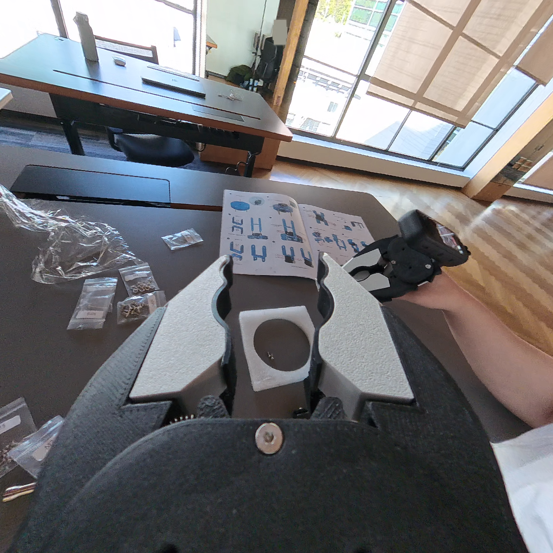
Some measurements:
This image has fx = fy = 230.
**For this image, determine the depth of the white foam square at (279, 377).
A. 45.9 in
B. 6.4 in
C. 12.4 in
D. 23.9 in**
C. 12.4 in

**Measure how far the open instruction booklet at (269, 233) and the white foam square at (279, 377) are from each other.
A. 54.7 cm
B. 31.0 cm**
B. 31.0 cm

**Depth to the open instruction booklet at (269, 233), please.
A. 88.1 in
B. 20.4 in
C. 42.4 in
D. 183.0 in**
B. 20.4 in

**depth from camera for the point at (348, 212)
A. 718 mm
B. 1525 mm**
A. 718 mm

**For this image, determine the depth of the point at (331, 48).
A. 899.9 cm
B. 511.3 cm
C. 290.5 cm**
C. 290.5 cm

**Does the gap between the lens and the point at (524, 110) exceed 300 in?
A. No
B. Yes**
A. No

